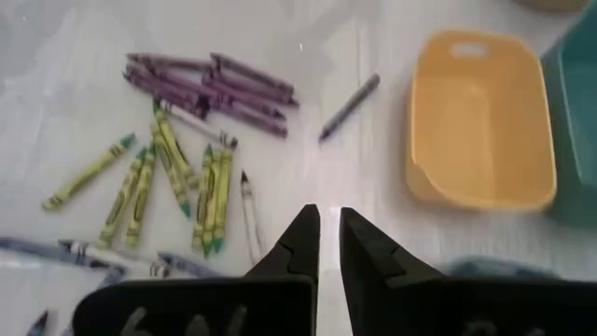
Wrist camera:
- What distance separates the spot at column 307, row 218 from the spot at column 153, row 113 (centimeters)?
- 25.2 centimeters
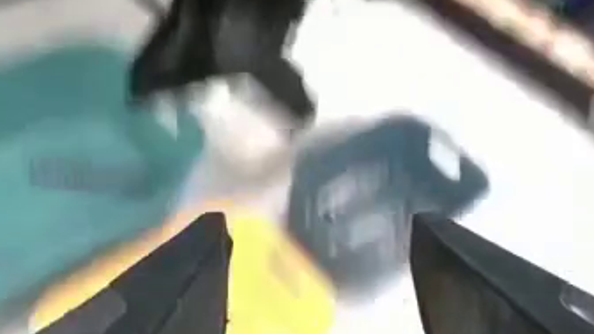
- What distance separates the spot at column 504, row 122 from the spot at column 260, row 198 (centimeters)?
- 30.8 centimeters
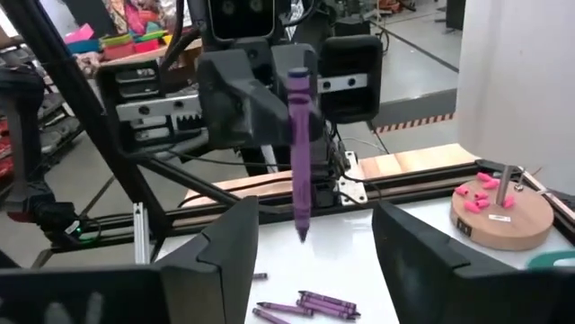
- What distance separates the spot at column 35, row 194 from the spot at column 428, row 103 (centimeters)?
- 279.0 centimeters
